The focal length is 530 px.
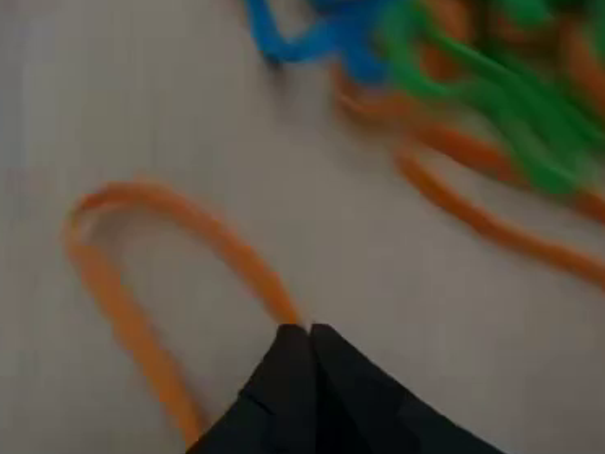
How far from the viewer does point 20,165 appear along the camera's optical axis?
0.417 feet

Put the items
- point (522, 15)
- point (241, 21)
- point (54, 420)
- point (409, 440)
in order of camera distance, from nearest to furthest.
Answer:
point (409, 440)
point (54, 420)
point (522, 15)
point (241, 21)

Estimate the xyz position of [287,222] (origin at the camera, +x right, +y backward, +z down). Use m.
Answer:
(-0.004, -0.124, -0.001)

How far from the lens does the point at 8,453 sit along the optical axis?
10.1 centimetres

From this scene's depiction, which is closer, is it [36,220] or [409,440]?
[409,440]

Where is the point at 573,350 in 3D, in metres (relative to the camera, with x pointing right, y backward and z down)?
(0.058, -0.116, 0.027)

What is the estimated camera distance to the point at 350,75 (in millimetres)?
134

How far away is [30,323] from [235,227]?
0.051 meters

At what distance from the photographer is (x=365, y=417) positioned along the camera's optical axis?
0.068 metres

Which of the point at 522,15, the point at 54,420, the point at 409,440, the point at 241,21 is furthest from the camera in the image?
the point at 241,21

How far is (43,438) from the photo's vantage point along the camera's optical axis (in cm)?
10.2

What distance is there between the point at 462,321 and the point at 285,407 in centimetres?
6.1

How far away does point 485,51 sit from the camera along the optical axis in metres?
0.133

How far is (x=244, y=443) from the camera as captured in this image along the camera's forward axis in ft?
0.194

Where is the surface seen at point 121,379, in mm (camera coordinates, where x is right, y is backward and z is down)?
(-39, -108, 32)

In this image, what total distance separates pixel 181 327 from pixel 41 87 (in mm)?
76

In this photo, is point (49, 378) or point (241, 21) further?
point (241, 21)

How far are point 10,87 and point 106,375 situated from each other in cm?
8.2

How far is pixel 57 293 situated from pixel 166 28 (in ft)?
0.257

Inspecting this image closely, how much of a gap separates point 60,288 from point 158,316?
0.024m

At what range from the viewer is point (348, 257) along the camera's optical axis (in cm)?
12.2

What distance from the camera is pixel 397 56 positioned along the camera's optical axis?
13.2cm

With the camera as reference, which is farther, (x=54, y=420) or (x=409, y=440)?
(x=54, y=420)
